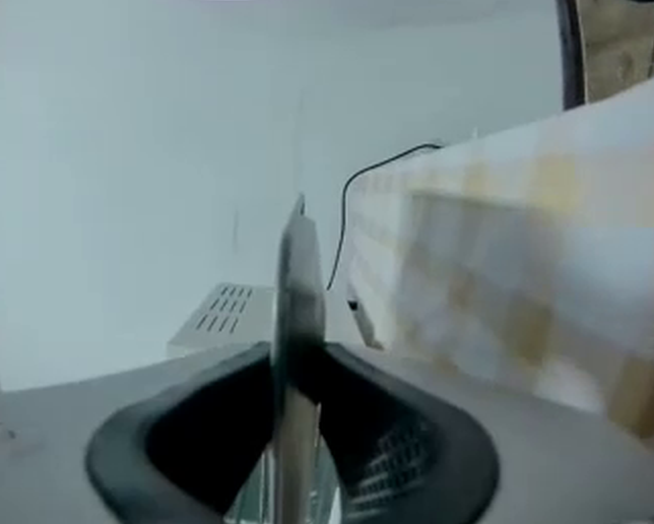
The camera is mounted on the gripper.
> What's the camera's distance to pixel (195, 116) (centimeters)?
About 71 cm.
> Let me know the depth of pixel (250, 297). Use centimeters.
About 54 cm.
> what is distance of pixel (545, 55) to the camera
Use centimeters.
About 71 cm.
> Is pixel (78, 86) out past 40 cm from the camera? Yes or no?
Yes.
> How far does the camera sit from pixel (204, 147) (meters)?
About 0.73 m.
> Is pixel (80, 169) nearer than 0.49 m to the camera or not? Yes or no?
No.
